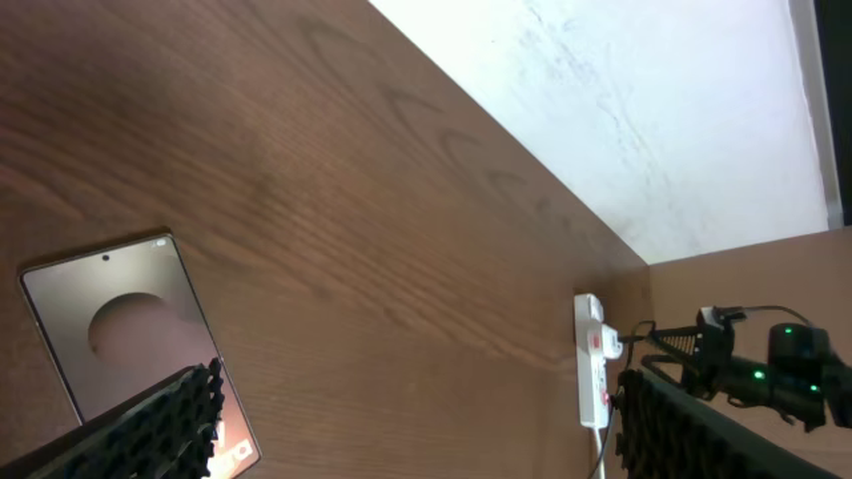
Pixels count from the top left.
If the end effector travels 32 cm straight along where it's pointed, does it stop short of the phone?
=> nope
How far do I need to slide sideways to line up with the phone, in centimetres? Number only. Count right as positive.
=> -18.3
